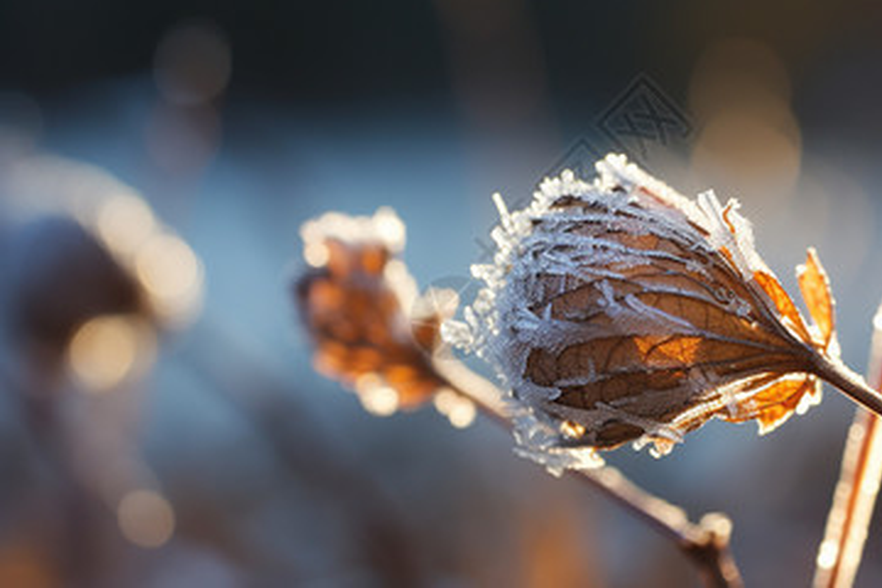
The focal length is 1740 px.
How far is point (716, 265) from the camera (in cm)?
14.8
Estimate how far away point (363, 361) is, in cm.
18.3
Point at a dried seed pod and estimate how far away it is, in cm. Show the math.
Position in the image: (640, 317)
Opposite edges: (478, 297), (831, 341)
Span in pixels = √((831 − 478)² + (341 − 297)²) = 356 px
True span ≈ 3.0 cm
Distance from the camera = focal length × true span ÷ span in pixels = 1740 × 3.0 ÷ 356 = 14.7 cm
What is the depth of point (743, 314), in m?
0.147
